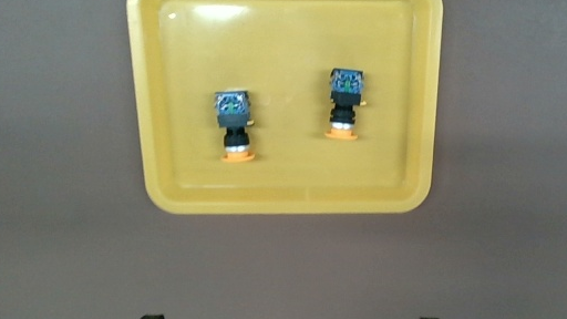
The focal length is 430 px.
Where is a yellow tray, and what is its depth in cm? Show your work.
Location: (269, 35)
Edge pixels: (135, 93), (436, 93)
Size in pixels = 436 - 135 = 301 px
Physical size: about 33.7 cm
Depth = focal length * physical size / size in pixels = 430 * 33.7 / 301 = 48.1 cm
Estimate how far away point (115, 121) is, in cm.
50.4
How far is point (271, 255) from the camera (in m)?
0.553
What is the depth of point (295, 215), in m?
0.541
